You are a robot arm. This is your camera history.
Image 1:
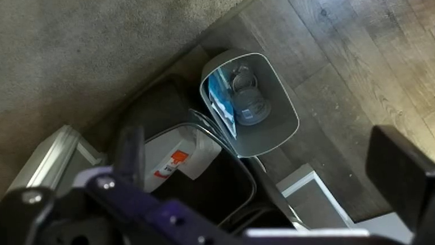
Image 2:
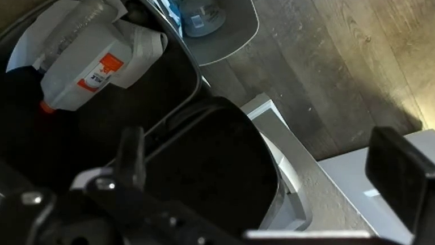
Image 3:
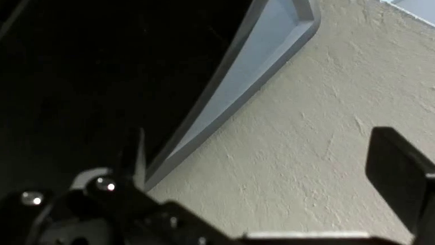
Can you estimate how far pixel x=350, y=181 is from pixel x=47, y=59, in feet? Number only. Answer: 1.1
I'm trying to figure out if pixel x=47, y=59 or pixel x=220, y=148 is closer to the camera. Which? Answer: pixel x=47, y=59
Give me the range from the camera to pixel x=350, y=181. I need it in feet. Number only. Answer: 1.5
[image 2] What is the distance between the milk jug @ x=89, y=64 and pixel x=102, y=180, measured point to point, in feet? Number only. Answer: 2.8
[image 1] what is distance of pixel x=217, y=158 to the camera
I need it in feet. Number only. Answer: 3.7
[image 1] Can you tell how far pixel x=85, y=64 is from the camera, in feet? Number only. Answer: 4.3
